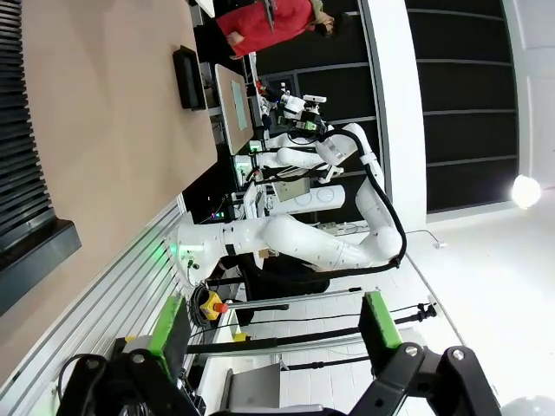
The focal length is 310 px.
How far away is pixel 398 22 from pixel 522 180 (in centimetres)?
300.8

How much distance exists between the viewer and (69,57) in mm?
330

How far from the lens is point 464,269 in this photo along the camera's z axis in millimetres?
3616

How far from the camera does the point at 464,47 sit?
4.11m

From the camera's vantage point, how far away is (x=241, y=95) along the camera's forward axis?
8.275 feet

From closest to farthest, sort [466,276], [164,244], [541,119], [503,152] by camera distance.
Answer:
[164,244] < [466,276] < [541,119] < [503,152]

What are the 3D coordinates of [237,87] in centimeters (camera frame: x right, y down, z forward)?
(-31.3, -98.6, 233.9)

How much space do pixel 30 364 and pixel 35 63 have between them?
0.42 meters

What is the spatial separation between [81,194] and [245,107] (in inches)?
95.84

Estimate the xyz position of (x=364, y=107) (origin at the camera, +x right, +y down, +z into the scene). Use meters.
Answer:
(1.383, -1.667, 4.638)

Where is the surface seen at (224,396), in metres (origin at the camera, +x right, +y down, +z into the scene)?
(-0.183, 0.640, 0.957)

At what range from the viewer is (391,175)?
185.49 inches

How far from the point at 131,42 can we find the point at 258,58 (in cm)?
438.3

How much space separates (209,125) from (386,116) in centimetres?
402.2

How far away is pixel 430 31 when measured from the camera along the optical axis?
4.07 meters

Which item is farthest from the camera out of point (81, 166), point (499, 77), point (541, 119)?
point (499, 77)

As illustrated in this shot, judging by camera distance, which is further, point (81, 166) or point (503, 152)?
point (503, 152)

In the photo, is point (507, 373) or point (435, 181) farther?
point (435, 181)

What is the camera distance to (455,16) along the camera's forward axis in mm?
3926

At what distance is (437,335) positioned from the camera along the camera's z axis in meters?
2.70

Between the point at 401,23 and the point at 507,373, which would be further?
the point at 401,23

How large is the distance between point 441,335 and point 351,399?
3.970 ft

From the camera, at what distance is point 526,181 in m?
2.33
